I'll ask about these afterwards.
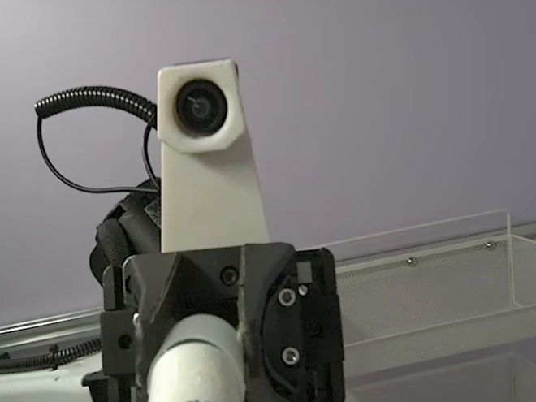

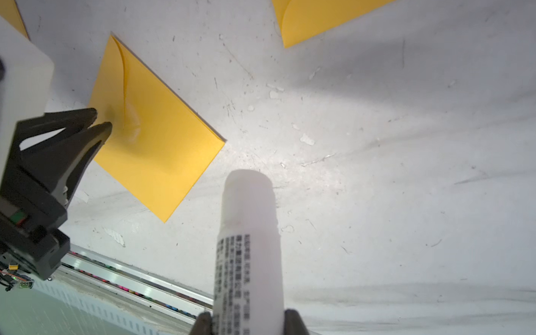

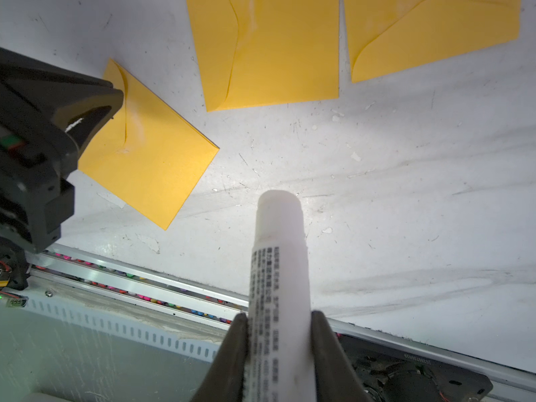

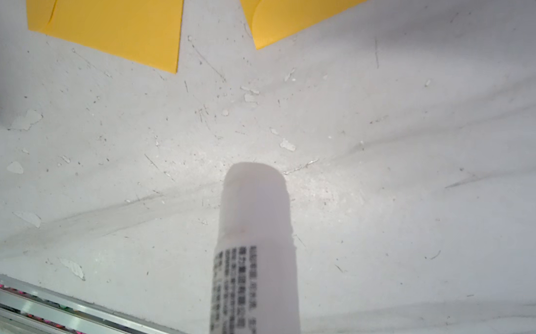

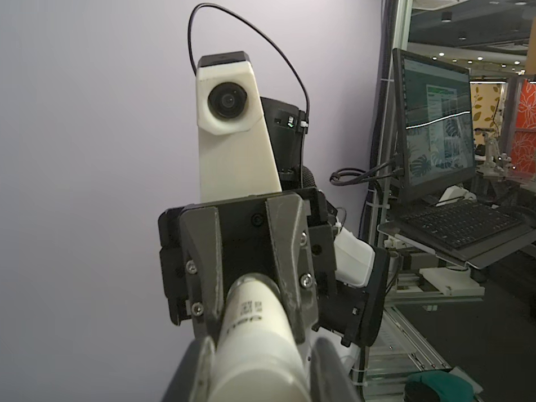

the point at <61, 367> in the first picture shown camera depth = 42.3cm.
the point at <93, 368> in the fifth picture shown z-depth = 75.7cm.
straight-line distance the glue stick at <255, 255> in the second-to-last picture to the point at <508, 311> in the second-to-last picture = 20.9cm.
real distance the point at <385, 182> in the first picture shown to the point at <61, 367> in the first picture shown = 51.5cm.
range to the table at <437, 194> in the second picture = 17.3cm.
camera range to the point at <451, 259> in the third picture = 22.0cm.
